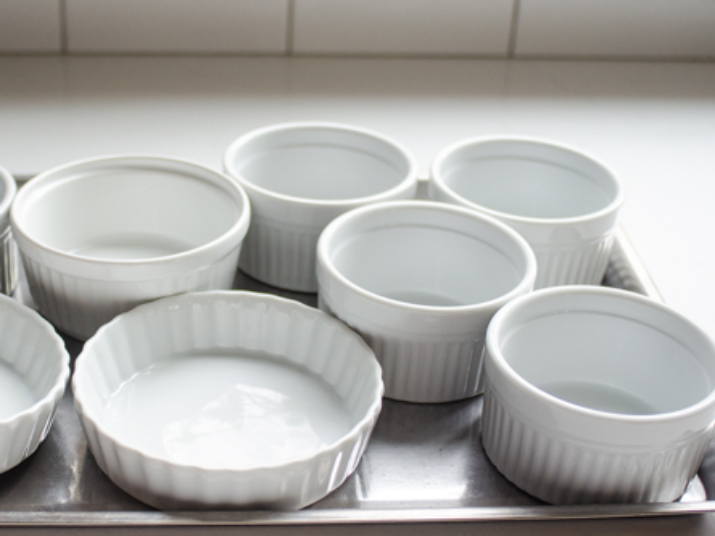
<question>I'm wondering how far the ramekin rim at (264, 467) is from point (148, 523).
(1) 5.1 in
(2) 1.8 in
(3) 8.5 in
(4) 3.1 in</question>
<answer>2</answer>
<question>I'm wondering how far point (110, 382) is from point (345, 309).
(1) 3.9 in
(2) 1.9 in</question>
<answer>1</answer>
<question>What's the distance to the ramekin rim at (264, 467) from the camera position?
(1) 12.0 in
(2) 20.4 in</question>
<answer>2</answer>
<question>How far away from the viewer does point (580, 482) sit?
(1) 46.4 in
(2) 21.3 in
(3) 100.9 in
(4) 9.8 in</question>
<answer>2</answer>
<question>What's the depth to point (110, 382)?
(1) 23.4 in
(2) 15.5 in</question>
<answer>1</answer>
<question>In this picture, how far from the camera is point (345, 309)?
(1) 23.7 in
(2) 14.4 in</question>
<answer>1</answer>
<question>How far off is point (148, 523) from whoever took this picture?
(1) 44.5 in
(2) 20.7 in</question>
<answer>2</answer>
